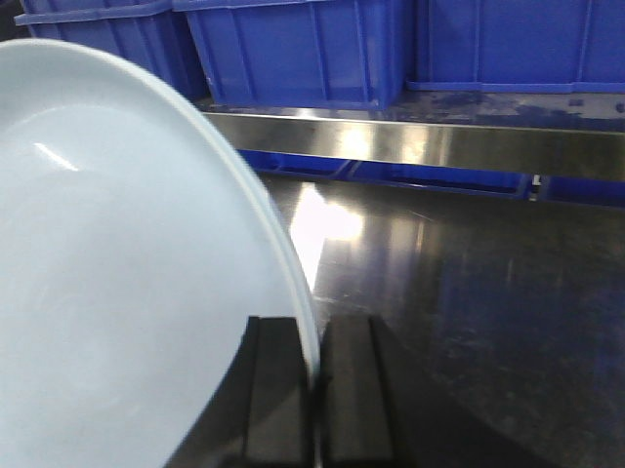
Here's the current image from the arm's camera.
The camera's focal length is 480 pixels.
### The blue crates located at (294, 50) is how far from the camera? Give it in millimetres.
699 mm

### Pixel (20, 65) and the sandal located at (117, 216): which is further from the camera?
I don't see the sandal anywhere in the frame.

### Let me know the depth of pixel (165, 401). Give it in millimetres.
155 mm

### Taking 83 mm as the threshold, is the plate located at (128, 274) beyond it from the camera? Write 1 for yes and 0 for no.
1

